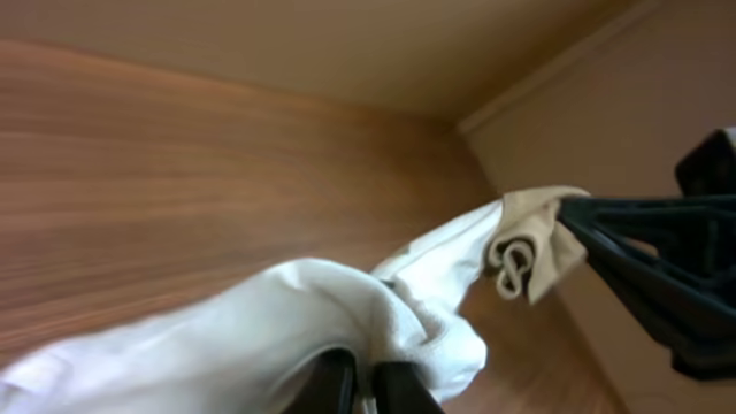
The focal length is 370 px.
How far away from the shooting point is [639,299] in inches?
6.80

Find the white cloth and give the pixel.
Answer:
(300,322)

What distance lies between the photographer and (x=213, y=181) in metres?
0.366

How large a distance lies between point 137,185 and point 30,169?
68mm

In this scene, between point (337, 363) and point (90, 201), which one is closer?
point (337, 363)

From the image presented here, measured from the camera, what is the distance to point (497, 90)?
776 millimetres

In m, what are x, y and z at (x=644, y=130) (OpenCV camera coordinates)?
(0.477, -0.134, 0.639)

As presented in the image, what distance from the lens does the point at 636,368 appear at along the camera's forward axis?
668 mm

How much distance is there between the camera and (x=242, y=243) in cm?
35.1

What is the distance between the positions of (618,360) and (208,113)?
79.6 cm

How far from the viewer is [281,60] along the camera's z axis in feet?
1.506

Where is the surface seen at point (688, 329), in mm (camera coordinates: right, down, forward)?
(141, 54, 163)

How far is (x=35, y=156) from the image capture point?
275 millimetres

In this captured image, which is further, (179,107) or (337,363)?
(179,107)

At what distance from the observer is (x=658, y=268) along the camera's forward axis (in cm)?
16.3

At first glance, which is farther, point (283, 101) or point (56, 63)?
point (283, 101)

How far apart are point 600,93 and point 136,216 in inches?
29.52

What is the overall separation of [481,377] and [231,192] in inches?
14.72
